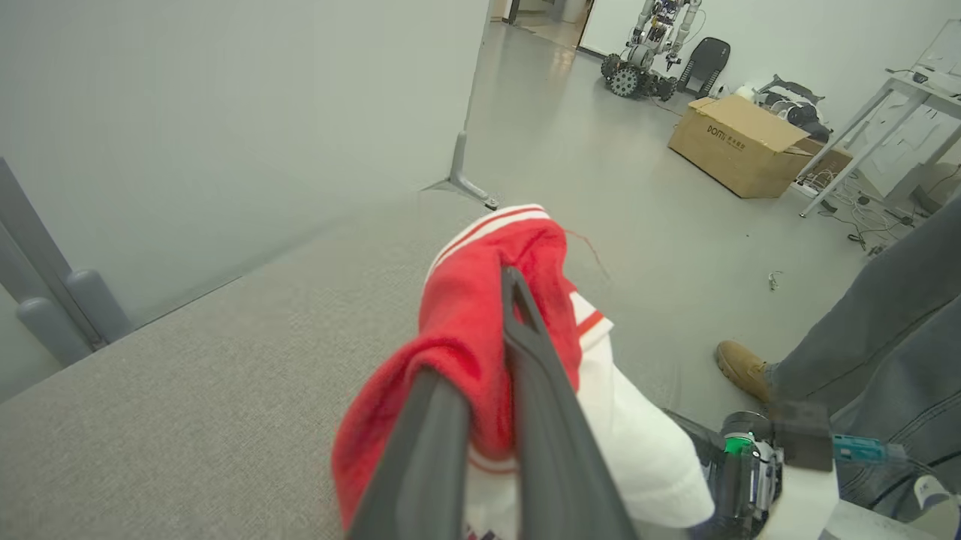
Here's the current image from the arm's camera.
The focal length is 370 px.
(1) Quick check: the cardboard box wider than 3 feet?
Solution: Nope.
(2) What's the span of the cardboard box along its longest direction?
Solution: 2.3 feet.
